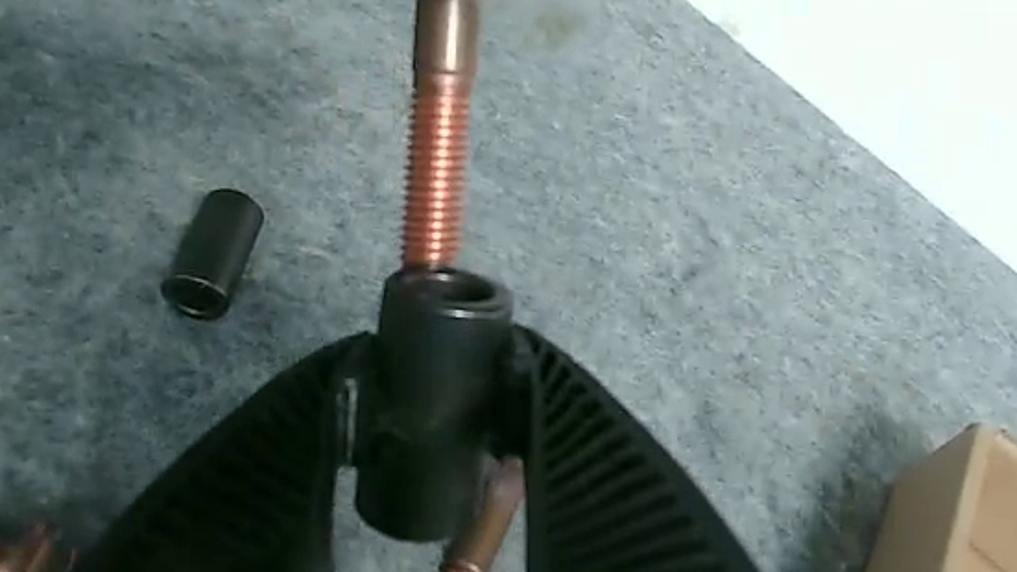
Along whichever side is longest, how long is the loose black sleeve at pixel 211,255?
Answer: about 3.7 cm
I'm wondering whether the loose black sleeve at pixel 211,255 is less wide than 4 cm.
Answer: yes
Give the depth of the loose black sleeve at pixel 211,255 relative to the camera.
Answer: about 21.3 cm
